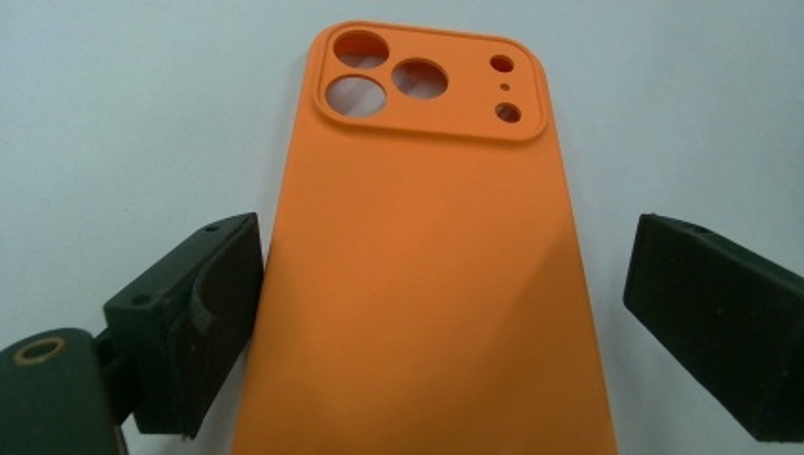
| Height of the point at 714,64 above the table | 0 mm |
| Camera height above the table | 99 mm |
